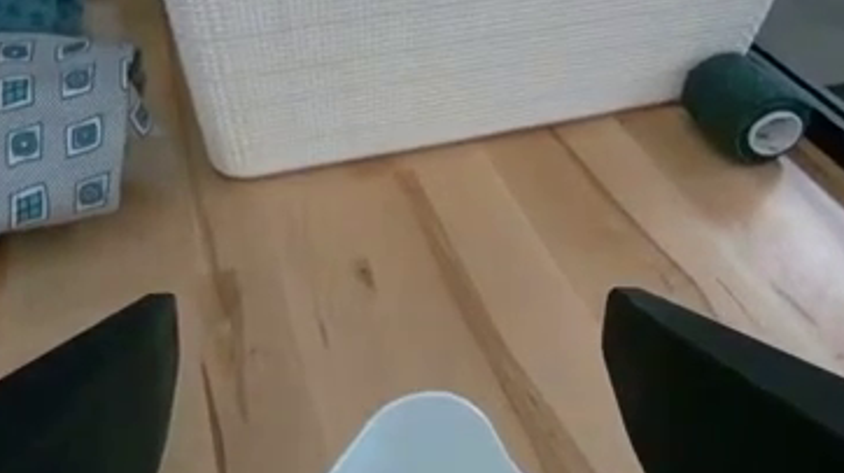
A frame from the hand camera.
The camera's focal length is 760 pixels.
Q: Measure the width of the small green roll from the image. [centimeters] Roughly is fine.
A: ~7 centimeters.
